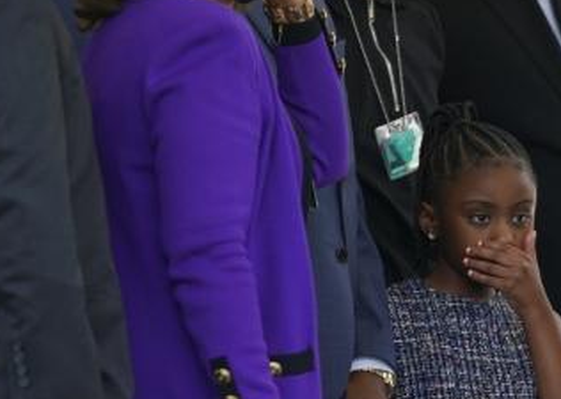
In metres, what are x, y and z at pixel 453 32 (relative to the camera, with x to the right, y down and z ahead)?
(0.41, -0.40, 7.62)

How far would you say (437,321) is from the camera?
21.3 feet

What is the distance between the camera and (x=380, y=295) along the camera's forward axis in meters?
6.36

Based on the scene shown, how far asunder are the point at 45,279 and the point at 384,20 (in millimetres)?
2952

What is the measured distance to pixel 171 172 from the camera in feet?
16.0

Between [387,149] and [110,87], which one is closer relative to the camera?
[110,87]

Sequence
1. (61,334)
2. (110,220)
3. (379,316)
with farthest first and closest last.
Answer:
(379,316) → (110,220) → (61,334)

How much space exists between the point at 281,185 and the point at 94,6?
0.43m

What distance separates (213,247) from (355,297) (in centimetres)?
146

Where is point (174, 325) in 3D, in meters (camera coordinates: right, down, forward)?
(-0.17, 0.20, 5.02)

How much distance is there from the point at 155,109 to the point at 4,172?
68 cm

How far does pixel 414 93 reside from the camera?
721 cm

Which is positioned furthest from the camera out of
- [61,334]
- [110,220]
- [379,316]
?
[379,316]

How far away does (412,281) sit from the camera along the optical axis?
6659 mm

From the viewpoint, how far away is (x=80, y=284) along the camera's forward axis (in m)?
4.41

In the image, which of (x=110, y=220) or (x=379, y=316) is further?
(x=379, y=316)

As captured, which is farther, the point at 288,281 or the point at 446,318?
the point at 446,318

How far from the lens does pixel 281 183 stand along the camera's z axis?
5.14 m

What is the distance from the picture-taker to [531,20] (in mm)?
7517

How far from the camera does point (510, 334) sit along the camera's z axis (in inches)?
256

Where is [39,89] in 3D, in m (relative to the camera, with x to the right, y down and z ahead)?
(-0.33, -0.15, 4.42)

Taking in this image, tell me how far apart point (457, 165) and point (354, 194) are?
463 millimetres

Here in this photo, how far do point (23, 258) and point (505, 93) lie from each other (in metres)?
3.28
